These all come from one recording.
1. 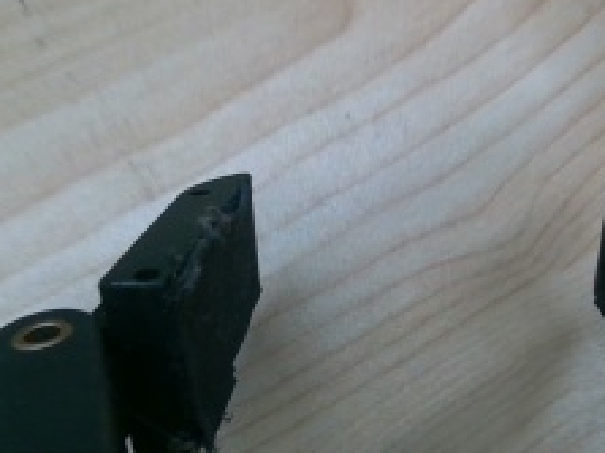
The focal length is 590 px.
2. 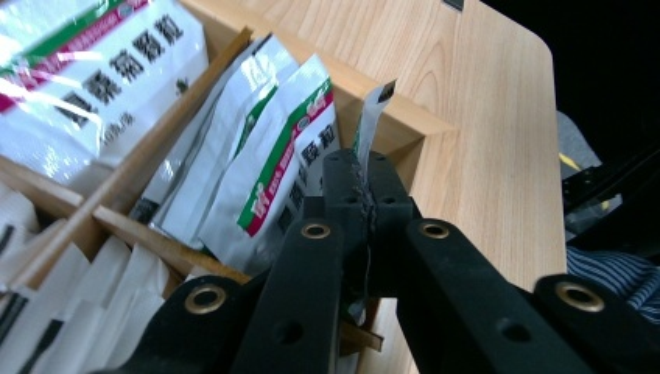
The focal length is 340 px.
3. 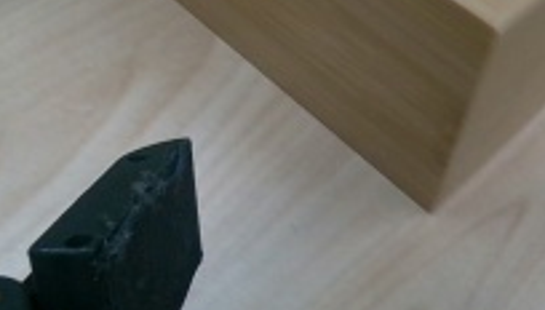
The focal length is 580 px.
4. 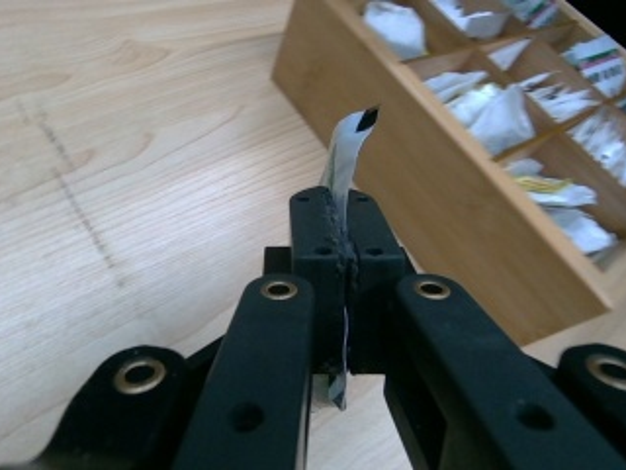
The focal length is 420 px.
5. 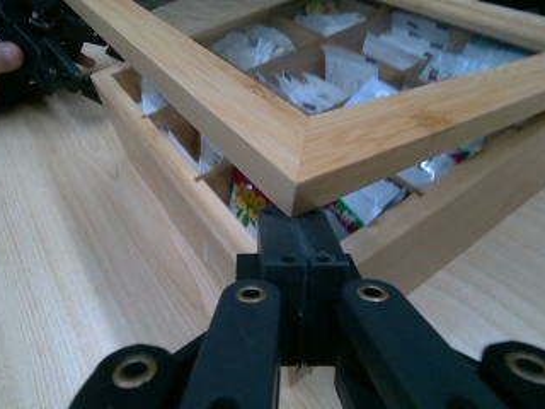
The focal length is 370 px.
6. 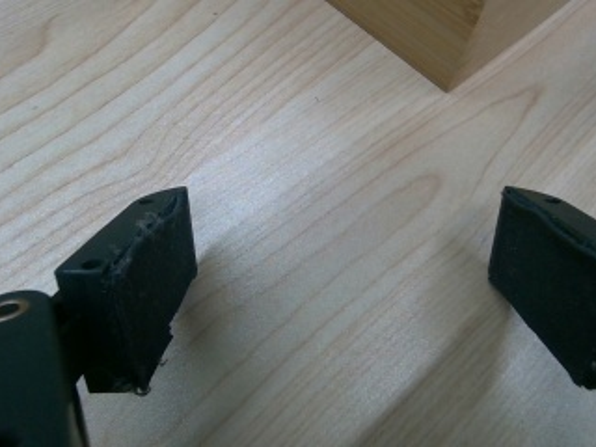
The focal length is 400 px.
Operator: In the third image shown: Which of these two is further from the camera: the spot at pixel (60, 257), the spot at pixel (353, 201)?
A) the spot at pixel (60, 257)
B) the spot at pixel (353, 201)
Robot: B
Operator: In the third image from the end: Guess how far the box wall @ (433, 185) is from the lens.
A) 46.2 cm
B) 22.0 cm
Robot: B
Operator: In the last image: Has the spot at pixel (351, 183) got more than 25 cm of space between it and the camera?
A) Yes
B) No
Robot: B
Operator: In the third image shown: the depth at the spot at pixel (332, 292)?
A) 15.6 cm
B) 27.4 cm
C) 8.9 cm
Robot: A
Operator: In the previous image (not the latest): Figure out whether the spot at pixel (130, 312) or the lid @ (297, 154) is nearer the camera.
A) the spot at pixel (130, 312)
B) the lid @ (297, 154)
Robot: B
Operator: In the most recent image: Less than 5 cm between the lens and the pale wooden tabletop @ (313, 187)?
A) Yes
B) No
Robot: B
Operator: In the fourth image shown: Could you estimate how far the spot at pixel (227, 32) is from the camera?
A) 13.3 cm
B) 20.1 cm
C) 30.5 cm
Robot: C
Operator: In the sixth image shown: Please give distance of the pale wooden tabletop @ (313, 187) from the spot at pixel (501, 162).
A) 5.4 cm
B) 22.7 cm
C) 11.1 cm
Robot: A
